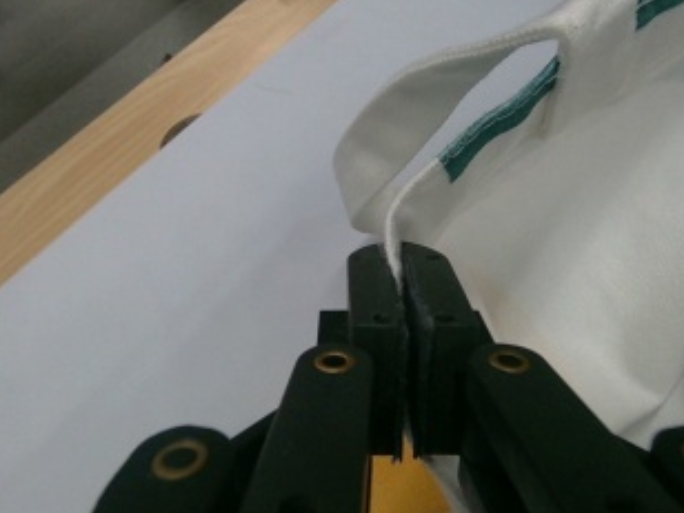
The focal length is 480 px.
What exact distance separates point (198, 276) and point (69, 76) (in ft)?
4.732

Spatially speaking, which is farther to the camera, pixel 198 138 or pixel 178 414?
pixel 198 138

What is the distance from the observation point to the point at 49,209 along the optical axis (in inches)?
12.51

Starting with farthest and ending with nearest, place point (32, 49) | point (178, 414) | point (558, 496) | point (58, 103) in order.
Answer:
point (32, 49)
point (58, 103)
point (178, 414)
point (558, 496)

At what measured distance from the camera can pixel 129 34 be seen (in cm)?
143.0

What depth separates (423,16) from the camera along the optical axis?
31.0 centimetres

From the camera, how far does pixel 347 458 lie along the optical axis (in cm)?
5.5

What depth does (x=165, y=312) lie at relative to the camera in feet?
0.791

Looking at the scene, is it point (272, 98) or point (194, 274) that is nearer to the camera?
point (194, 274)

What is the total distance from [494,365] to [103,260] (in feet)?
0.809

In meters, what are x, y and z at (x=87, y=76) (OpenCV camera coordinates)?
(-0.725, -0.513, 1.370)

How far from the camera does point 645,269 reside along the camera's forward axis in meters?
0.163

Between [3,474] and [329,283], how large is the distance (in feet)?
0.563

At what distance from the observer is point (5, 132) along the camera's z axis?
4.337 feet

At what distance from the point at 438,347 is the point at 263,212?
0.193 meters

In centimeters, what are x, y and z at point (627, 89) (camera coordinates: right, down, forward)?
(9.7, -5.7, 16.3)

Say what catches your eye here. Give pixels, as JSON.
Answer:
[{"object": "looped carry handle", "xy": [451, 85]}]

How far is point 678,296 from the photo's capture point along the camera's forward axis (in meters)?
0.159
